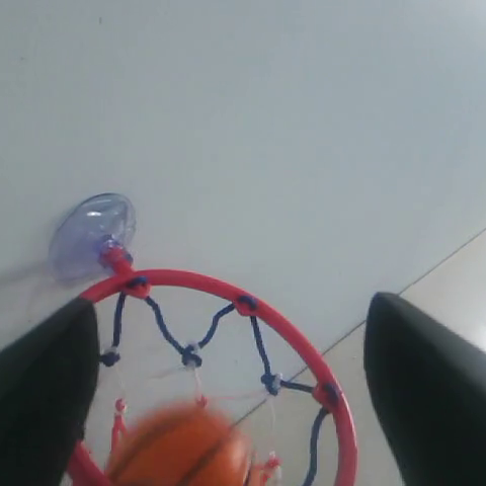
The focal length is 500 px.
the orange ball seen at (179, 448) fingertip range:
0.052 metres
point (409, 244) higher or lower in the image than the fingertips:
higher
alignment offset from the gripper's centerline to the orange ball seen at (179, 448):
left: 0.018 metres and down: 0.046 metres
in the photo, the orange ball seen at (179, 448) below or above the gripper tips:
below
